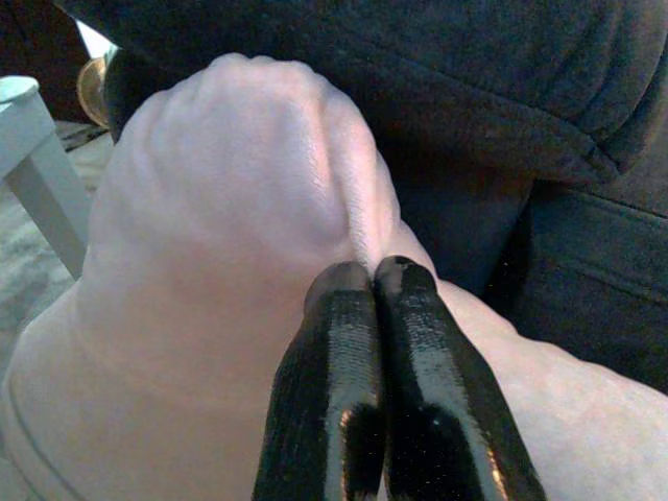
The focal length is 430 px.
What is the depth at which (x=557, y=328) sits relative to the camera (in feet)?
0.83

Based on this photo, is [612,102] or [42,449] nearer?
[612,102]

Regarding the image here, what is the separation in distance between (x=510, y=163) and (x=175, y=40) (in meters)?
0.13

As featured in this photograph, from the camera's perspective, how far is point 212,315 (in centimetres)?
13.6

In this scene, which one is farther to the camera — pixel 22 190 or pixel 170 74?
pixel 22 190

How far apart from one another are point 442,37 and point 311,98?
4.3cm

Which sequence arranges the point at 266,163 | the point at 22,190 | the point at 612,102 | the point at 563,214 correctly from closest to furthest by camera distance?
1. the point at 266,163
2. the point at 612,102
3. the point at 563,214
4. the point at 22,190

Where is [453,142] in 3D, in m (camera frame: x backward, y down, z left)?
(-0.156, -0.040, -0.043)

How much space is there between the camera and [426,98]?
0.14 meters

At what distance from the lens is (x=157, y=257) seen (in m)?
0.14

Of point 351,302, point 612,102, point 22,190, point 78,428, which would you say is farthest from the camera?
point 22,190

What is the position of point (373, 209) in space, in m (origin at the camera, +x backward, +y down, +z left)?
(-0.108, -0.010, -0.009)

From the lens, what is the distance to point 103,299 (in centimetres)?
15.7

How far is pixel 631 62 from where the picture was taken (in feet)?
0.44

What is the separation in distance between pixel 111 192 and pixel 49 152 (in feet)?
1.30

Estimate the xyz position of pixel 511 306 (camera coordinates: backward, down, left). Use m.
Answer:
(-0.258, 0.034, -0.107)

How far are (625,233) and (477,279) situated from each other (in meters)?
0.08

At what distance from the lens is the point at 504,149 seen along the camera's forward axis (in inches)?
6.21

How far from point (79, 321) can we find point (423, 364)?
0.16 m

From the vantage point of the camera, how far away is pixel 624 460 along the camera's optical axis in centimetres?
13.2

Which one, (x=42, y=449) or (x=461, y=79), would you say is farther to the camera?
(x=42, y=449)

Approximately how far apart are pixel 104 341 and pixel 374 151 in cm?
12.6

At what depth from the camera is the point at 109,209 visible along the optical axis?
148 mm
